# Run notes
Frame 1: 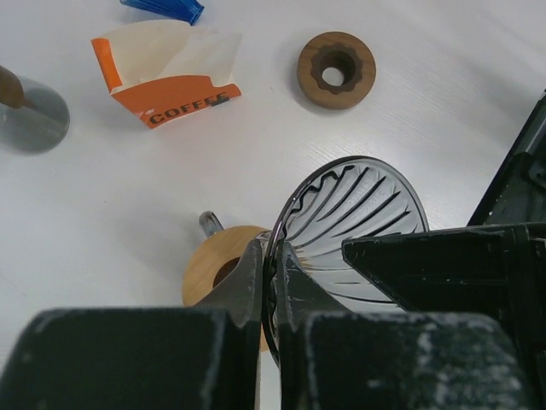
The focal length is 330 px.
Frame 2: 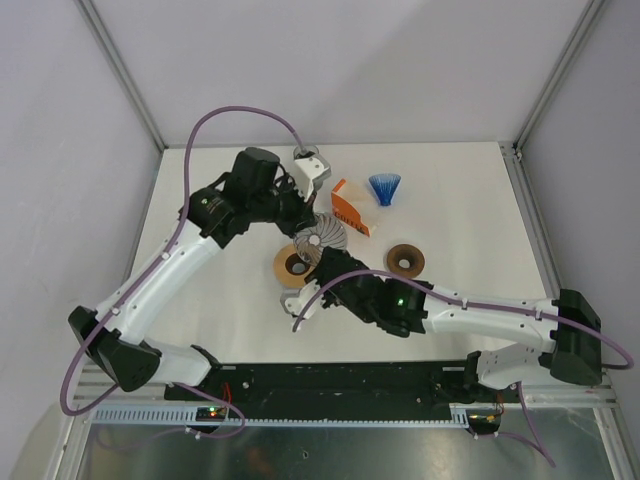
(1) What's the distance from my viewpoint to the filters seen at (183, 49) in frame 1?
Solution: By my estimate, the filters seen at (183, 49) in frame 1 is 13.1 inches from the camera.
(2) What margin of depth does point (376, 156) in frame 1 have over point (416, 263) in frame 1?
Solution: The depth gap between point (416, 263) in frame 1 and the farther point (376, 156) in frame 1 is 10.8 inches.
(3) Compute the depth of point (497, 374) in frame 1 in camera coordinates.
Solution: Seen from the camera, point (497, 374) in frame 1 lies at a depth of 1.2 inches.
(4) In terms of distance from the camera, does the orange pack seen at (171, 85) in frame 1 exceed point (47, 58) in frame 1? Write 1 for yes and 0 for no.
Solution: 0
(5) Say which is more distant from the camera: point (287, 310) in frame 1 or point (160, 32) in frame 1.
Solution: Between point (287, 310) in frame 1 and point (160, 32) in frame 1, the one lying at greater depth is point (160, 32) in frame 1.
